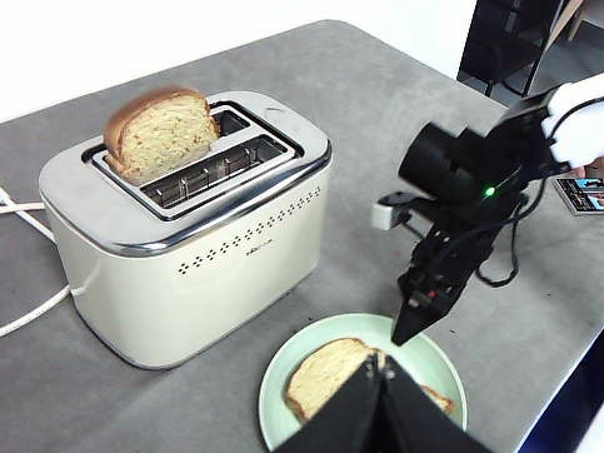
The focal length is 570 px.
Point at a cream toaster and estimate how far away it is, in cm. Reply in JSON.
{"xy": [195, 259], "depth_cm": 47.1}
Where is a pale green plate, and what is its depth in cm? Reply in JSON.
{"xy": [435, 362], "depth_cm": 59.9}
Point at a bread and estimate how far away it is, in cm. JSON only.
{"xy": [324, 373], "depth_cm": 56.1}
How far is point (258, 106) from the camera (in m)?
0.58
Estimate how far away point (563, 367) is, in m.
0.65
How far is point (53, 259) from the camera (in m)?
0.63
